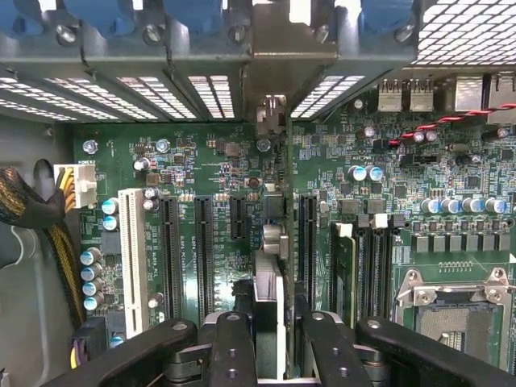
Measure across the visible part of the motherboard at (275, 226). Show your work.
Actual size ≈ 26.0 cm
Edge pixels: (80, 213), (510, 242)
Size in pixels = √((510 - 80)² + (242 - 213)²) = 431 px
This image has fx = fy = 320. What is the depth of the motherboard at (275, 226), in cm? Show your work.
Depth = focal length · actual size / size in pixels = 320 · 26.0 / 431 = 19.3 cm
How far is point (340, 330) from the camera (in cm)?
10.8
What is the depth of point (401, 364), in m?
0.092
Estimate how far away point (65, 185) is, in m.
0.154
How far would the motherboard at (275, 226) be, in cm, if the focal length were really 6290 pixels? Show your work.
Depth = focal length · actual size / size in pixels = 6290 · 26.0 / 431 = 379.4 cm
